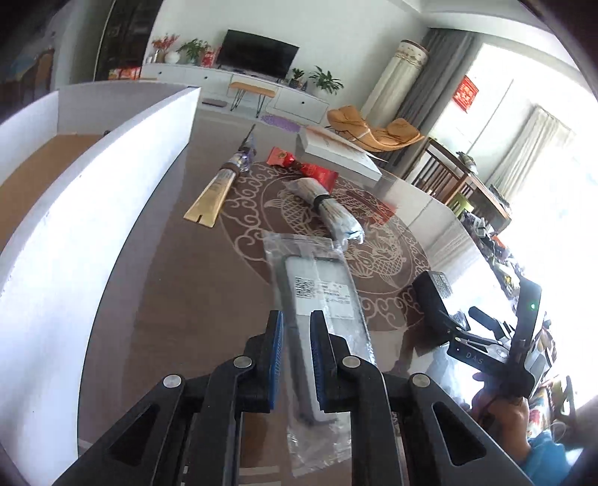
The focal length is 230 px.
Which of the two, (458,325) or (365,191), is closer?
(458,325)

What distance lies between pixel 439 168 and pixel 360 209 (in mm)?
2270

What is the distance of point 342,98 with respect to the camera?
93.49 inches

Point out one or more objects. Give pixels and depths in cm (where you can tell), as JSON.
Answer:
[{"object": "red pouch", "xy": [318, 174], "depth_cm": 35.6}, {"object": "clear plastic packet", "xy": [321, 284]}, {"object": "black box", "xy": [432, 295], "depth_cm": 26.7}, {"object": "tall white open box", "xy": [93, 194]}]

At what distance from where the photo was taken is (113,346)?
0.118 meters

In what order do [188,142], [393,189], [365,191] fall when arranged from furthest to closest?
[393,189] → [365,191] → [188,142]

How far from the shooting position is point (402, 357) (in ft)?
0.703

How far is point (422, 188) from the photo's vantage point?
211.8 centimetres

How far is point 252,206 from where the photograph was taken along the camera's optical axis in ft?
0.899

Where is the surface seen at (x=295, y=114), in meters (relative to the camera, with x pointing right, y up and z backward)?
(0.021, 1.747, -2.397)

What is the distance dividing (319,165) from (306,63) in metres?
2.674

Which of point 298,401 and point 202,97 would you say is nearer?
point 298,401

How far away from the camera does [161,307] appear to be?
6.10 inches

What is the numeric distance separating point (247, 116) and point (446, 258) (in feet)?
7.654

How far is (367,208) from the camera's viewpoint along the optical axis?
40.3 cm

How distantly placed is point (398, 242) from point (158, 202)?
0.365m

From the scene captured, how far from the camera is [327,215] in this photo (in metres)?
0.284

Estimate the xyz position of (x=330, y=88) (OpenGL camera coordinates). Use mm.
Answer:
(456, 2089, -2230)
